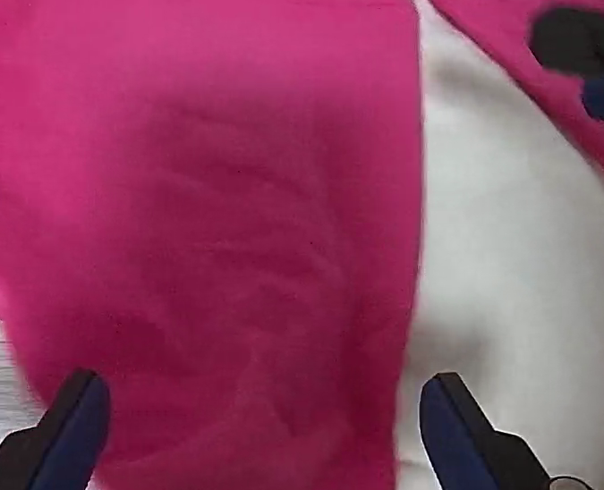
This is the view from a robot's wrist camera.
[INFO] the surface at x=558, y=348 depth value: 171 mm.
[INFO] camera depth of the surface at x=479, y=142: 190 mm.
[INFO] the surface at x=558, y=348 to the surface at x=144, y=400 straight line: 133 mm.
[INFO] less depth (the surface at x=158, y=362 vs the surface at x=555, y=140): The surface at x=158, y=362.
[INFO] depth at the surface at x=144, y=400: 134 mm.
